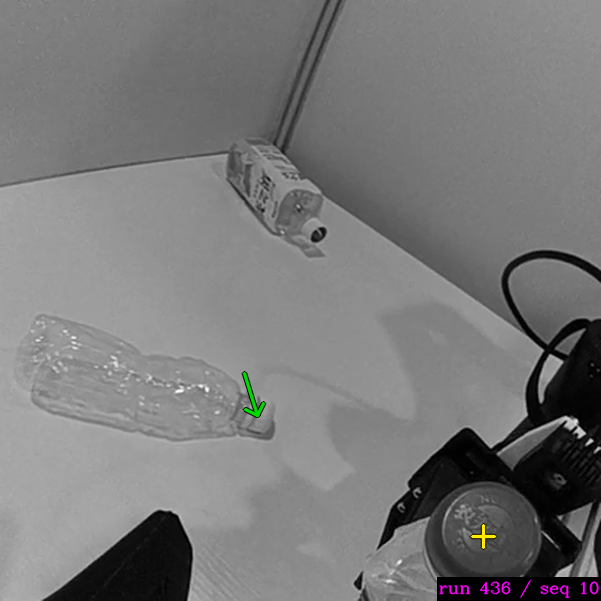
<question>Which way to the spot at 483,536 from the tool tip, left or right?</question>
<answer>right</answer>
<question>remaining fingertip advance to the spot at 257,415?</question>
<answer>24.7 centimetres</answer>
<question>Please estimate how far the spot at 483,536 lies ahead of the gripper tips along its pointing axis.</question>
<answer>1.5 centimetres</answer>
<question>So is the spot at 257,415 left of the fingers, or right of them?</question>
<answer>left</answer>
